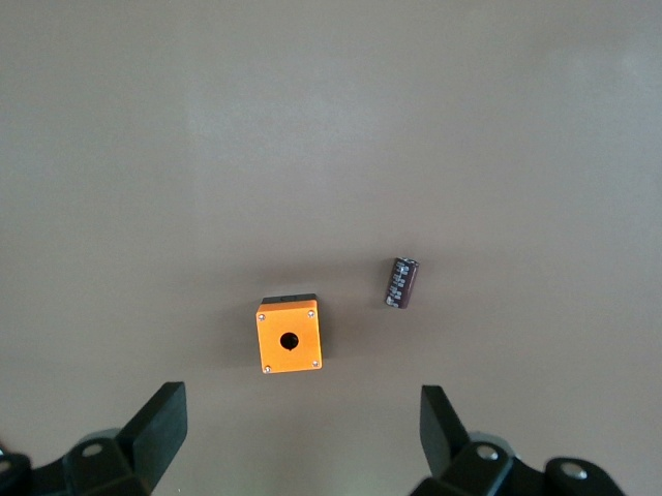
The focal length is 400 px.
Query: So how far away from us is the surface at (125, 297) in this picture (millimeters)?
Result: approx. 520 mm
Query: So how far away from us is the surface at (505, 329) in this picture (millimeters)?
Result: approx. 555 mm
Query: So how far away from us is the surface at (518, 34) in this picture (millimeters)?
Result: approx. 488 mm
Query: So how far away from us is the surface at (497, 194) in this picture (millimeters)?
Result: approx. 521 mm
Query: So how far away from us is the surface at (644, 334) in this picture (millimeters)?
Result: approx. 566 mm
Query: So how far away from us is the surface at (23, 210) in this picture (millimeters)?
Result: approx. 494 mm
